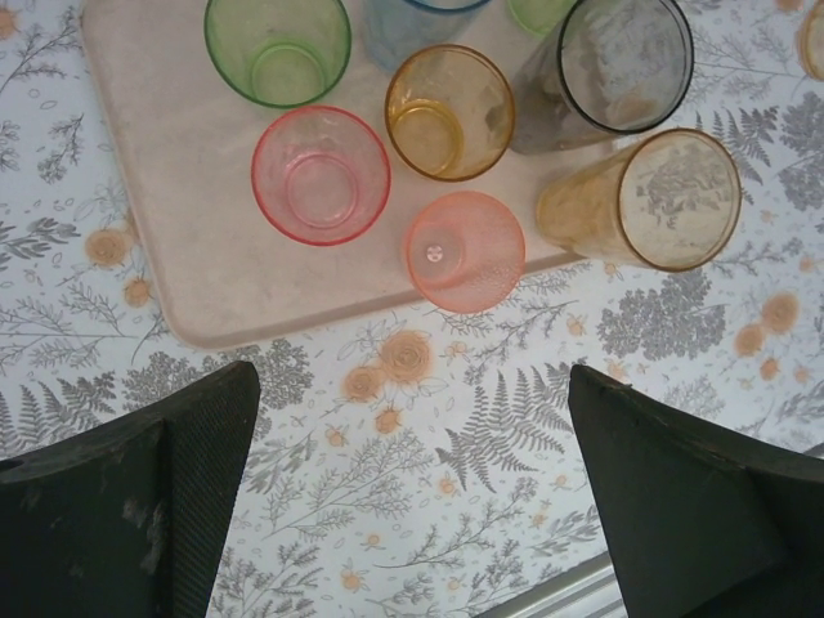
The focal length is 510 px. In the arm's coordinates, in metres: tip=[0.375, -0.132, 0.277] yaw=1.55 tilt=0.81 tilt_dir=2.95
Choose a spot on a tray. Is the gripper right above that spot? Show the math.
Tray: at (236, 283)
Going straight down, the gripper lands at: (358, 308)
Offset right in the picture: about -0.094 m
Offset up in the picture: about 0.021 m
Picture right, in the arm's axes = (cos(yaw), sin(yaw)) = (cos(1.55), sin(1.55)) = (0.021, 1.000)
Picture up, in the arm's axes = (-sin(yaw), cos(yaw)) = (-1.000, 0.021)
Move = offset right * picture right + offset up * picture up = -0.094 * (0.021, 1.000) + 0.021 * (-1.000, 0.021) = (-0.023, -0.094) m
Target = tip + move = (0.375, -0.132) + (-0.023, -0.094) = (0.352, -0.226) m
Distance to move = sqrt((-0.023)^2 + (-0.094)^2) = 0.097 m
Lined up (within 0.02 m)? 0.097 >= 0.02, so no
